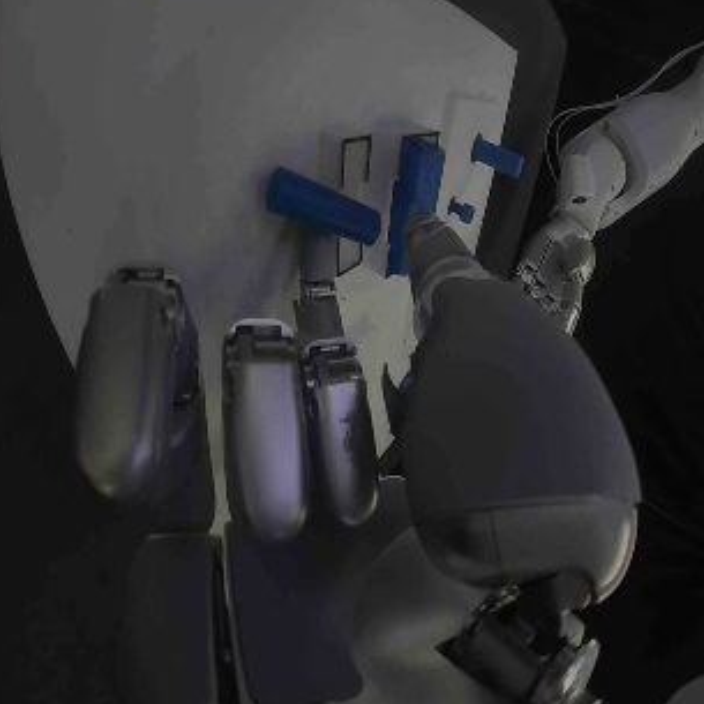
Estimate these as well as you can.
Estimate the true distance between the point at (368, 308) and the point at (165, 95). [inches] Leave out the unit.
6.5
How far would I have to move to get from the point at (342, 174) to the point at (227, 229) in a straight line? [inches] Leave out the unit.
2.1
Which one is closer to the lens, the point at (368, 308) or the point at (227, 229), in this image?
point at (227, 229)
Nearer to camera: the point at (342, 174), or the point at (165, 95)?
point at (165, 95)
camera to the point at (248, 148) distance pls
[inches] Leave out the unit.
4.0
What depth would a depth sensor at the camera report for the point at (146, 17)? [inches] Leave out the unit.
2.2
